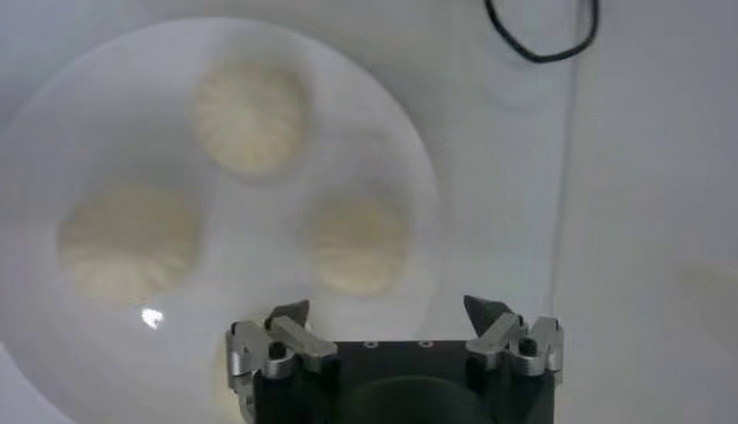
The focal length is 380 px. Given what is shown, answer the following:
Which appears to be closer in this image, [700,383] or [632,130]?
[632,130]

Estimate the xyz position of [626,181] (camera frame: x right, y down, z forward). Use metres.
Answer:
(0.296, -0.044, 0.438)

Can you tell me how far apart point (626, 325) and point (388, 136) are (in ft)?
1.22

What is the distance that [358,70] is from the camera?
0.991ft

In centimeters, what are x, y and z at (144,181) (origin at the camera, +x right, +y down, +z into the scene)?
(-16.1, -2.7, 26.8)

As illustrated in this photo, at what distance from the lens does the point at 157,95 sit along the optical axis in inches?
10.36

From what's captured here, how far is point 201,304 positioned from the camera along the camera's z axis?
11.27 inches

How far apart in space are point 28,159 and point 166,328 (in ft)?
0.46

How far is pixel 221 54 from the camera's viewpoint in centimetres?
27.3

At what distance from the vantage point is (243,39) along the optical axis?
27.5 centimetres

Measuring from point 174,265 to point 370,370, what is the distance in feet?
0.65

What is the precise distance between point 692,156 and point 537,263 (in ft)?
0.90

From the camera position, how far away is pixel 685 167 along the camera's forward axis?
0.47m

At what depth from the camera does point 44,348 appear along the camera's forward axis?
246mm

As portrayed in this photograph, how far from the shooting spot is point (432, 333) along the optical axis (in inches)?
14.16

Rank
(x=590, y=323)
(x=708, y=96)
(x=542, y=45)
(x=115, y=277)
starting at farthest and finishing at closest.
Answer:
(x=708, y=96) > (x=590, y=323) > (x=542, y=45) > (x=115, y=277)

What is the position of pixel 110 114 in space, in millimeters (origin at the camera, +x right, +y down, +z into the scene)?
(-176, -70, 253)

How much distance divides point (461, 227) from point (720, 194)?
396mm

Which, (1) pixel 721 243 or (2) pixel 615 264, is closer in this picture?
(2) pixel 615 264

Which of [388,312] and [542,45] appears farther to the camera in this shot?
[542,45]

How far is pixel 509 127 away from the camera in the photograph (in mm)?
380

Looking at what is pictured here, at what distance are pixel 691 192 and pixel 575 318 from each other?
0.775 feet

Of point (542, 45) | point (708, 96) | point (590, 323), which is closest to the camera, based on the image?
point (542, 45)
